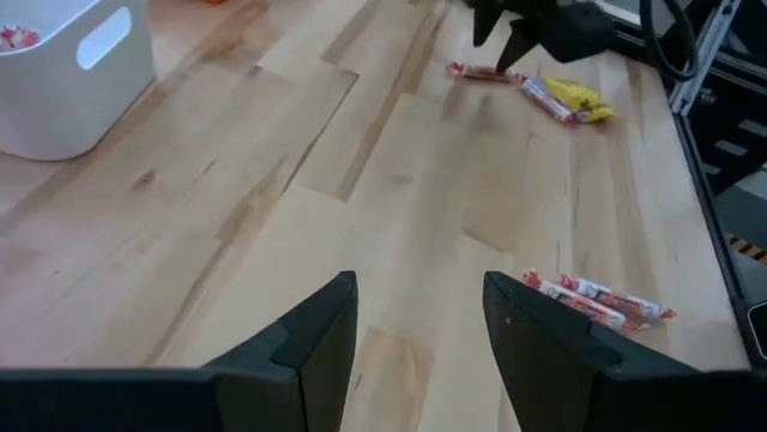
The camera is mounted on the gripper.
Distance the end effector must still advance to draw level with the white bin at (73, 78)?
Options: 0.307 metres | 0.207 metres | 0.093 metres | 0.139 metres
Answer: 0.139 metres
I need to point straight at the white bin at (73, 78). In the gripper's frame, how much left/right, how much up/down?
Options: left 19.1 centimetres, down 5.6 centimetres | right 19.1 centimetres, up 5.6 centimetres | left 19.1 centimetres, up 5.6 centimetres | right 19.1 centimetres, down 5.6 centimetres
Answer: left 19.1 centimetres, up 5.6 centimetres
